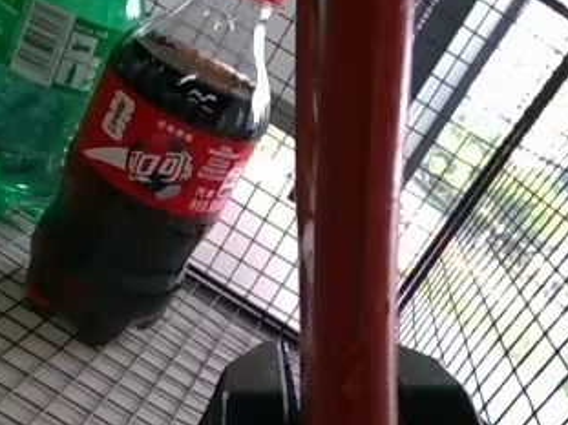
[request] How far from the camera would you say the spot at pixel (x=205, y=84) is?
[reply] 0.242 m
[request] Guess how far the red-capped cola bottle at (x=148, y=141) is from the lens.
[reply] 0.240 m
[request] Is the separation between the spot at pixel (x=148, y=265) and the camera under 0.1 m? Yes or no?
[reply] No
[request] Does the spot at pixel (x=64, y=73) lie beyond 0.45 m of the camera? Yes or no?
[reply] No
[request] Guess how far the spot at pixel (x=473, y=196) is from the lens.
[reply] 0.388 m
[request] What's the distance from my viewpoint to the spot at pixel (x=90, y=331)?
[reply] 0.263 m
[request] I'd like the distance from the camera to the spot at pixel (x=130, y=265).
[reply] 0.253 m
